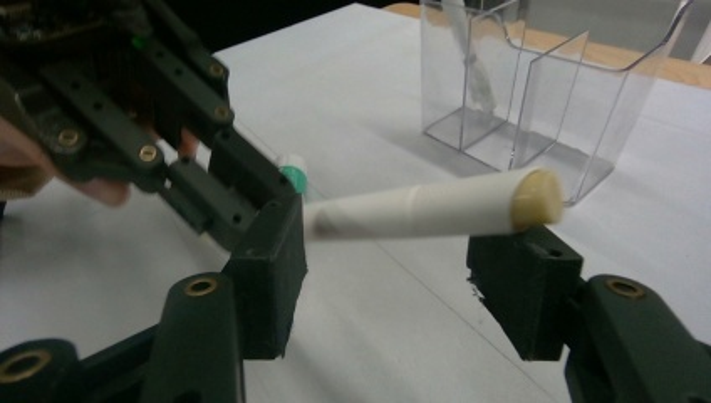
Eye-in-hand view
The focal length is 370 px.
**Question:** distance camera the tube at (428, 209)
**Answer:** 10 centimetres

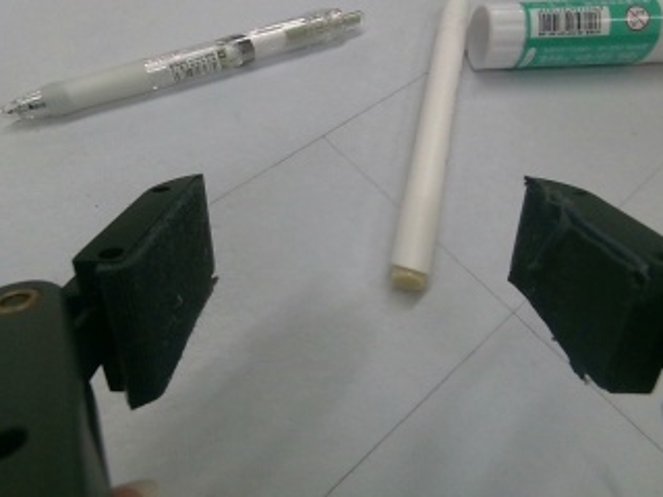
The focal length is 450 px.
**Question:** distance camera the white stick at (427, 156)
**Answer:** 16 centimetres

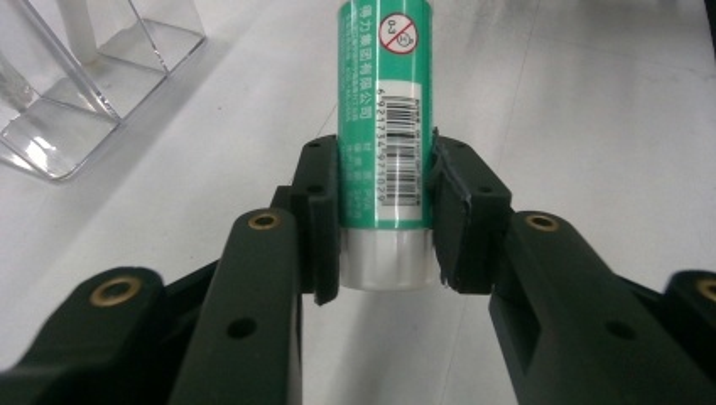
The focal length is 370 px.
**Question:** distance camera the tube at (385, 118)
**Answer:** 8 centimetres

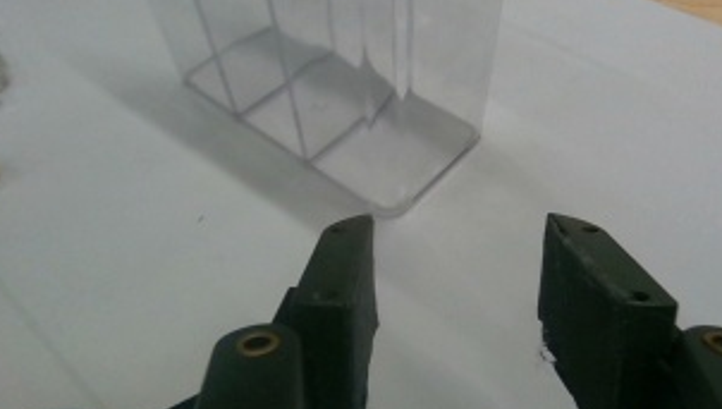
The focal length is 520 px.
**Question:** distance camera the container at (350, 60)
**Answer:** 14 centimetres

